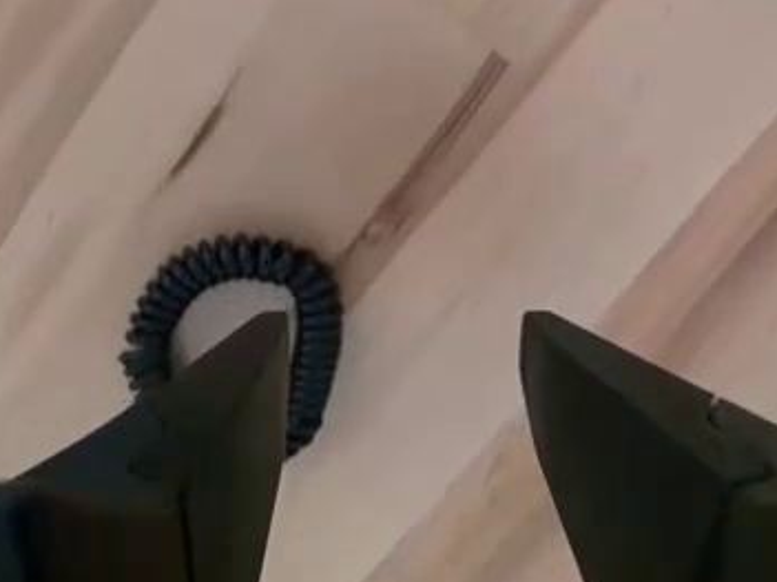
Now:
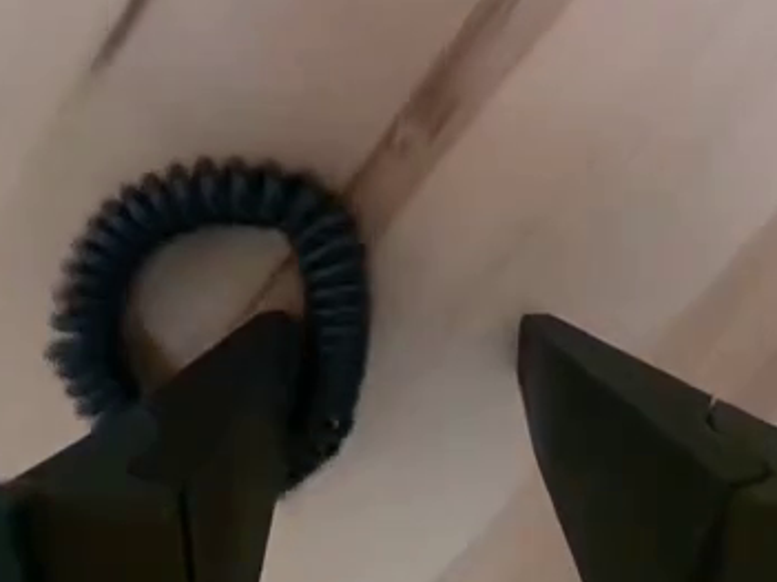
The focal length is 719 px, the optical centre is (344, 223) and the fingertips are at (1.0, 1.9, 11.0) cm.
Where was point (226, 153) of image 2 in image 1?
[256, 232]
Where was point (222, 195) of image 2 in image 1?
[252, 259]
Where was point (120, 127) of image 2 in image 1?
[183, 215]
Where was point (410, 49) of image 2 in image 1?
[380, 174]
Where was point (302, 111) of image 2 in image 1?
[306, 208]
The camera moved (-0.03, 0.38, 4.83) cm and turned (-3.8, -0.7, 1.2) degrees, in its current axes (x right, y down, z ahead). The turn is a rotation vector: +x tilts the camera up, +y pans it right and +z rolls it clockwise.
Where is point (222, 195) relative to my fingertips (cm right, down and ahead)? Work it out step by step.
In image 1: (252, 259)
Lens distortion: small
Corrected for the turn = (252, 259) rotated by (3.8, 0.7, -1.2) degrees = (261, 213)
Parallax in x = 261 - 222 = 39 px
Pixels from centre = 261 - 344 = -83 px
Depth = (focal length · move right - pixels from centre · move ahead) / parallax = (719 · (-0.03) - (-83) · 4.83) / 39 = (-21.57 - (-400.89)) / 39 = 379.32 / 39 = 9.7 cm
Right of the camera = (x - centre x) · depth / focal length = (222 - 344) · 9.7 / 719 = -1.6 cm
Down from the camera = (y - centre y) · depth / focal length = (195 - 223) · 9.7 / 719 = -0.4 cm
From the fingertips = (right, down, depth) - fingertips = (-1.6, -0.4, 9.7) - (1.0, 1.9, 11.0) = (-2.6, -2.3, -1.3) cm
Is that point where the fingertips would close? no
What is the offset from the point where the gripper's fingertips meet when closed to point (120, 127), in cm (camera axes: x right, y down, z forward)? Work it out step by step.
In image 1: (183, 215)
Lens distortion: small
Corrected for the turn = (183, 215) rotated by (3.8, 0.7, -1.2) degrees = (191, 171)
Parallax in x = 191 - 120 = 71 px
Pixels from centre = 191 - 344 = -153 px
Depth = (focal length · move right - pixels from centre · move ahead) / parallax = (719 · (-0.03) - (-153) · 4.83) / 71 = (-21.57 - (-738.99)) / 71 = 717.42 / 71 = 10.1 cm
Right of the camera = (x - centre x) · depth / focal length = (120 - 344) · 10.1 / 719 = -3.1 cm
Down from the camera = (y - centre y) · depth / focal length = (127 - 223) · 10.1 / 719 = -1.3 cm
From the fingertips = (right, down, depth) - fingertips = (-3.1, -1.3, 10.1) - (1.0, 1.9, 11.0) = (-4.1, -3.2, -0.9) cm
Is that point where the fingertips would close? no
